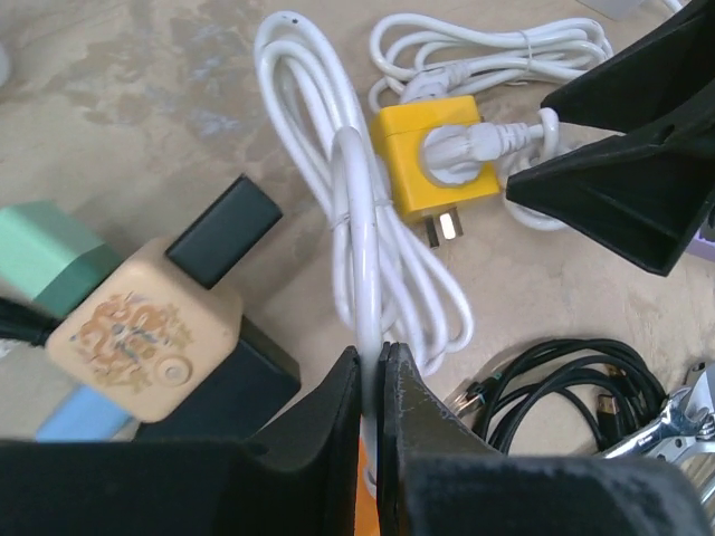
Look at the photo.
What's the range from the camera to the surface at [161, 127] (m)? Looks like 0.290 m.
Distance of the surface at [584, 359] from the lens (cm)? The surface at [584, 359] sits about 30.0 cm away.
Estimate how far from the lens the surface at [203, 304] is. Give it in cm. About 20.8 cm from the camera.
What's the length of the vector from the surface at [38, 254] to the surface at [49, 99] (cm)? That's roughly 12.3 cm.
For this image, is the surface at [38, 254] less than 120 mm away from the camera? no
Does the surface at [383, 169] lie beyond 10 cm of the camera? yes
